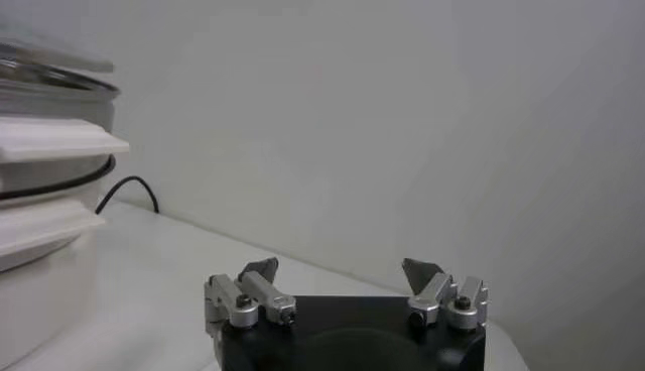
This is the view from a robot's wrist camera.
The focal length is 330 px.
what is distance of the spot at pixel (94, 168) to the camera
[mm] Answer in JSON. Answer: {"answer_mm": 283}
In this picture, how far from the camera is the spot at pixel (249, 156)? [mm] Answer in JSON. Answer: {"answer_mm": 549}
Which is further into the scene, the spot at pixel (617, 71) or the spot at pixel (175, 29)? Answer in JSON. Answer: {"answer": "spot at pixel (175, 29)"}
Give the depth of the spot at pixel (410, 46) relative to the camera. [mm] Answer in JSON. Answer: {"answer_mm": 470}
